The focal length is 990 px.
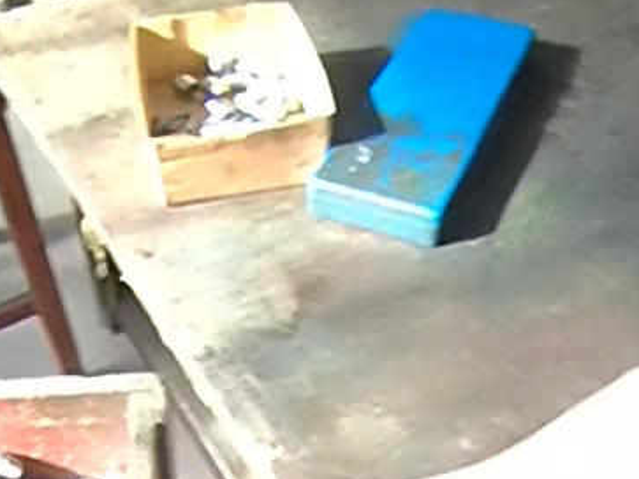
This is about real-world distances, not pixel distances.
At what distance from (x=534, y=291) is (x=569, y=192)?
10.7 cm

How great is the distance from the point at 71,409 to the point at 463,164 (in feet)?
0.974

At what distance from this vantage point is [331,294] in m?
0.589

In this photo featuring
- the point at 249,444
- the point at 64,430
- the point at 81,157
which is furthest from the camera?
the point at 81,157

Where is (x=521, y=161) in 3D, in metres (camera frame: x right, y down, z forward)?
(0.140, -0.054, 0.692)

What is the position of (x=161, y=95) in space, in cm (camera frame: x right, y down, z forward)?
(-12.2, -11.1, 75.4)

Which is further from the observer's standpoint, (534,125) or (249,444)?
(534,125)

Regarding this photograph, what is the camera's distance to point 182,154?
62.3 cm

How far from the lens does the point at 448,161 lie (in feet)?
2.113

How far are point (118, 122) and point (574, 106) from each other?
34.1 centimetres

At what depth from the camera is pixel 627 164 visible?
0.697 m

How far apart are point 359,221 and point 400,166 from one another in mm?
46

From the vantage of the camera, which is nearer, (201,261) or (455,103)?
(201,261)

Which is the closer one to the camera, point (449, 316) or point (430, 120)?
point (449, 316)

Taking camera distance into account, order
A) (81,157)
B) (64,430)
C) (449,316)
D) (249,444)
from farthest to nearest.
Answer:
1. (81,157)
2. (64,430)
3. (449,316)
4. (249,444)

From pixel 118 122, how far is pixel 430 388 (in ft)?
1.086

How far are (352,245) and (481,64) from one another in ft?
0.639

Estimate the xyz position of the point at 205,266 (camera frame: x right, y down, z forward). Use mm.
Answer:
(-72, 17, 615)

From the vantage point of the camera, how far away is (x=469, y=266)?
60.5cm

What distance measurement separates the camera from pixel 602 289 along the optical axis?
1.950ft

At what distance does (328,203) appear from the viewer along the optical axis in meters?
0.627

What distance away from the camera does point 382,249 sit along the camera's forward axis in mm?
616

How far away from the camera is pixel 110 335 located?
137.7 cm
